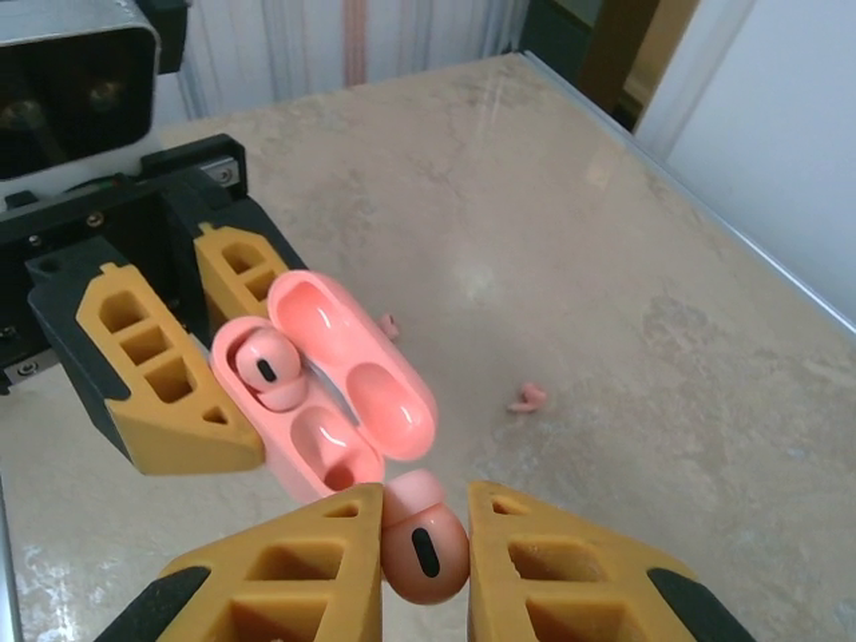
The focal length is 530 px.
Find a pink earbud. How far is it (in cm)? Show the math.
Pixel: (423, 538)
Edges: (425, 471), (425, 603)
Apparent size = 603 - 471 = 132 px
Real size ~ 2.1 cm
Depth = focal length * real size / apparent size = 530 * 2.1 / 132 = 8.4 cm
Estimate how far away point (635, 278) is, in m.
0.538
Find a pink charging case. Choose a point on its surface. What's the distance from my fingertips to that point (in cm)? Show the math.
Where the fingertips would meet: at (428, 507), depth ~ 9.4 cm
Pink charging case: at (318, 454), depth ~ 14.0 cm
Ahead = object depth - fingertip depth = 14.0 - 9.4 = 4.6 cm
Right of the fingertips ~ -2.9 cm
Down from the fingertips ~ 0.2 cm
Total distance = sqrt(ahead**2 + right**2 + down**2) = sqrt(4.6**2 + (-2.9)**2 + 0.2**2) = 5.4 cm
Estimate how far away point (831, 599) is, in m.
0.370
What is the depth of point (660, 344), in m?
0.490
